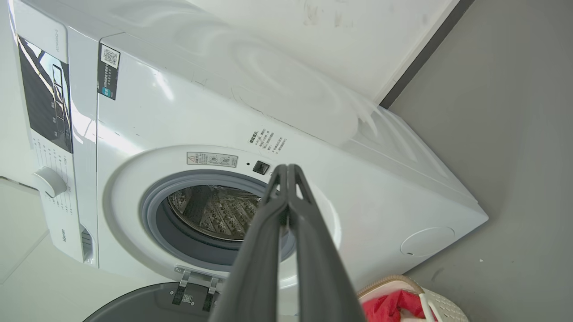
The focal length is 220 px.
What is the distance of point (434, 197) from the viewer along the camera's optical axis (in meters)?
0.391

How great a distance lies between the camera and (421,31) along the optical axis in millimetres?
764

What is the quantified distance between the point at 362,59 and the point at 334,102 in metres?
0.430

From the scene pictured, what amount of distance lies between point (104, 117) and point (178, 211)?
1.203 ft

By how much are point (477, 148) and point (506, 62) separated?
23.7 centimetres

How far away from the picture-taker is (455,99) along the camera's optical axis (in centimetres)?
64.1

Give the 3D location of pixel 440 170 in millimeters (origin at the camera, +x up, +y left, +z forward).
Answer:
(-27, -384, 536)

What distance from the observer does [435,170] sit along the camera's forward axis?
504 mm

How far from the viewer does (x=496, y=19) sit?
0.592 meters

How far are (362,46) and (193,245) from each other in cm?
86.9

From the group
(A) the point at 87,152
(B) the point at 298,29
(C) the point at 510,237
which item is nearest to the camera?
(A) the point at 87,152

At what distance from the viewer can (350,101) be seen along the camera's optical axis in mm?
646

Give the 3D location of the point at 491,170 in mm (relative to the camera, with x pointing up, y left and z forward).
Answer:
(-26, -464, 478)

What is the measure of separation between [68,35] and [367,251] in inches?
24.02

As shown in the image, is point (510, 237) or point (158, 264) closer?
point (510, 237)

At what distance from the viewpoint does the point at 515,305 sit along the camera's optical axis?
0.352 metres

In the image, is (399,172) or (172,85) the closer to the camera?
(172,85)

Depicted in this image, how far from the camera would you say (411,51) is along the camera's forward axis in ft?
2.648

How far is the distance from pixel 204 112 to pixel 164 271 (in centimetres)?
49.6

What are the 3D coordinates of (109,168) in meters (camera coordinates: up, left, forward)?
(-0.016, 0.289, 0.357)

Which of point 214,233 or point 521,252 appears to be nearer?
point 521,252

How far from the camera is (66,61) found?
10.36 inches

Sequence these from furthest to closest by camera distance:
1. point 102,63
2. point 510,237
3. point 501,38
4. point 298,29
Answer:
point 298,29 > point 501,38 > point 510,237 > point 102,63
